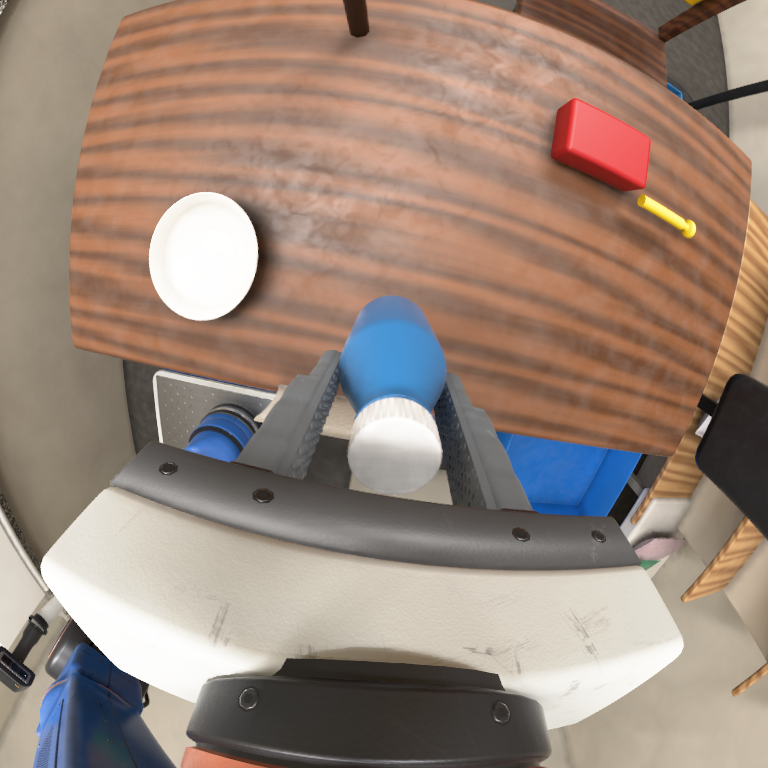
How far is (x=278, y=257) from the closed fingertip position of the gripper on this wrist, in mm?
336

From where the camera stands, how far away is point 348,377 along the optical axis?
168 millimetres

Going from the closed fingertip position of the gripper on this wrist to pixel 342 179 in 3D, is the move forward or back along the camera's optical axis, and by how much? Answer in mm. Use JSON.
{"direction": "forward", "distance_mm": 204}

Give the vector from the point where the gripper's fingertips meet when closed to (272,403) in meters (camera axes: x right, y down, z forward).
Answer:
(-0.155, 0.029, 0.252)

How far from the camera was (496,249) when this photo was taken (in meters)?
0.443

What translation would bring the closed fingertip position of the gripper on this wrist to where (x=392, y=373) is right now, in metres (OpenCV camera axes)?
(0.000, -0.002, -0.062)

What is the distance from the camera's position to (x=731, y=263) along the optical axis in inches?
16.20

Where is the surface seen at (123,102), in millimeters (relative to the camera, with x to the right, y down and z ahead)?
(-443, -479, 337)

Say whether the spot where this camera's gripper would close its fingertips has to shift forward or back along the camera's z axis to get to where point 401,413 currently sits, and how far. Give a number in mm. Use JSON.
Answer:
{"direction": "back", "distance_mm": 96}

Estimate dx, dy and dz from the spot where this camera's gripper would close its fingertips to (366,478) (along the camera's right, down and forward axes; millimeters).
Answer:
(-9, 35, -90)

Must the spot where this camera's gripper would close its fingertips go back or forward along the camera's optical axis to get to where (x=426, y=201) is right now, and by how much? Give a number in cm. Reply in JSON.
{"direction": "forward", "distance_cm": 21.3}

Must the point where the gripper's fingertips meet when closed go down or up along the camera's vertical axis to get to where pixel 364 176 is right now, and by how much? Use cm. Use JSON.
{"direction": "up", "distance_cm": 27.4}

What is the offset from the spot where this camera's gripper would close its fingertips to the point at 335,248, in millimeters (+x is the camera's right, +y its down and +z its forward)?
(-69, -182, 240)

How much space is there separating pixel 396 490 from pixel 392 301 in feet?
0.492

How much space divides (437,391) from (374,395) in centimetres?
4.0

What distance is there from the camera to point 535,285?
18.08 inches

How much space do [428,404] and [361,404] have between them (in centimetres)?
2.9

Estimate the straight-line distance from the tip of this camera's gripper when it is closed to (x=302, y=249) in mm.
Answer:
323

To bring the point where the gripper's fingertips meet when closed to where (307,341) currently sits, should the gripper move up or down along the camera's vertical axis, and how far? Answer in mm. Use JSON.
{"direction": "up", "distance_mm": 60}

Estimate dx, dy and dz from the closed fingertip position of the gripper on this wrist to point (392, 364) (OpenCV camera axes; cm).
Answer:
(0.0, -0.6, -5.8)
